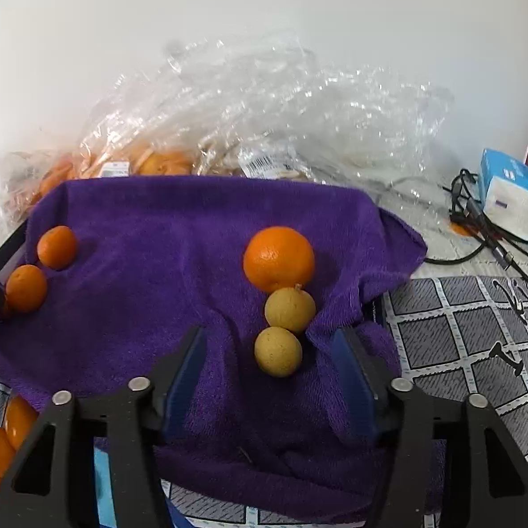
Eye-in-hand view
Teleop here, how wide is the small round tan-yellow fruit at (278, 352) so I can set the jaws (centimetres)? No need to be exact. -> 2 centimetres
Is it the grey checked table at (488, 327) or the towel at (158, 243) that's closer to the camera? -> the grey checked table
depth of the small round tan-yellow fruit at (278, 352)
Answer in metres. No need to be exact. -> 0.12 metres
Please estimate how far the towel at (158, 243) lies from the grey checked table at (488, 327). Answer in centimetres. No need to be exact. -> 26 centimetres
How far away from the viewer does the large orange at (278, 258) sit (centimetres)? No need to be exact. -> 15 centimetres
